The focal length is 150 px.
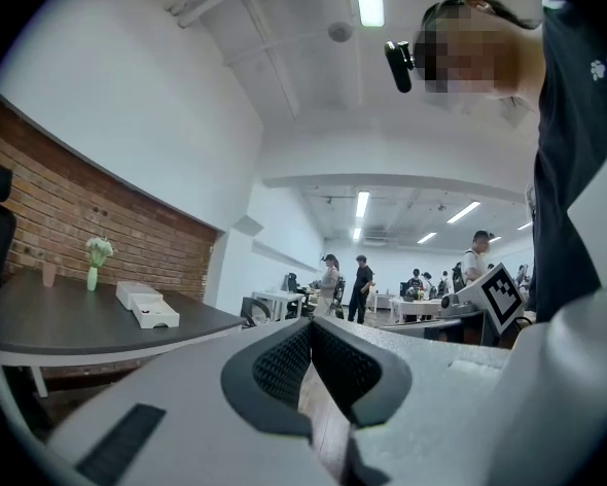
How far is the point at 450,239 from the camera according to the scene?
4671 mm

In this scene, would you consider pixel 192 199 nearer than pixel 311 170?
Yes

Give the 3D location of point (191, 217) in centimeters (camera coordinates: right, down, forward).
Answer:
(-101.3, -22.2, 124.2)

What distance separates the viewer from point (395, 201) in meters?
3.748

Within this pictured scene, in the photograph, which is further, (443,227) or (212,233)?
(443,227)

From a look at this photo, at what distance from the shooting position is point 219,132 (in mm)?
1297

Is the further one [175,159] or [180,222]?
[180,222]

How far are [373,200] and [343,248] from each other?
2.395m

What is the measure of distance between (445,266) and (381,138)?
5.803 metres

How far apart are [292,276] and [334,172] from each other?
2.654m

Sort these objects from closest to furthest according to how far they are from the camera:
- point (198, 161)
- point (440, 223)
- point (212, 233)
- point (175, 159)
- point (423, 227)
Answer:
point (175, 159), point (198, 161), point (212, 233), point (440, 223), point (423, 227)

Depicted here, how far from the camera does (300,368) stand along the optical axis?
0.284 ft

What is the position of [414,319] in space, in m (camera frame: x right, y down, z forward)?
(2.184, 1.556, 2.521)

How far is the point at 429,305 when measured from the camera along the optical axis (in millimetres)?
2269

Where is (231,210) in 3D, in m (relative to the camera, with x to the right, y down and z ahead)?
(-0.805, -0.360, 1.652)

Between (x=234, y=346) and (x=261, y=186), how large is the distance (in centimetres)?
197.1

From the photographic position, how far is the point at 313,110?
1.894 metres

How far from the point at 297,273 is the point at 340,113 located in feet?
12.367

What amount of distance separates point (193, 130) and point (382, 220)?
17.552 ft

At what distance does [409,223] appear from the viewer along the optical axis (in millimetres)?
4753

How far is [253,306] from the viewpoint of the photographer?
2.225 metres

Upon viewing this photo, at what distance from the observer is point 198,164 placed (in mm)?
1158

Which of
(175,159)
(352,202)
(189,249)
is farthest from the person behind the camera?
(352,202)
